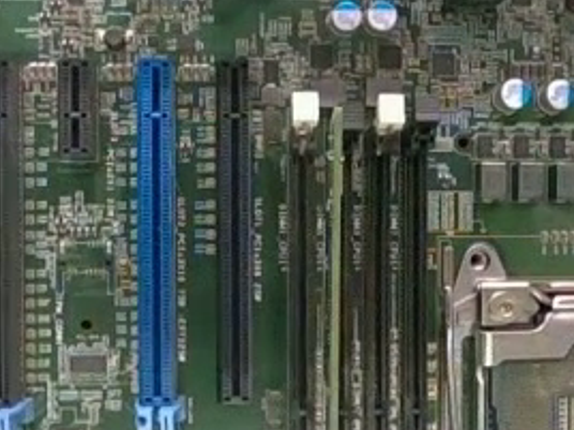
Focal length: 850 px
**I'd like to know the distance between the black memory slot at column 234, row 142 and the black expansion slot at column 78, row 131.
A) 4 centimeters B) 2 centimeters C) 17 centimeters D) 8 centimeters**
A)

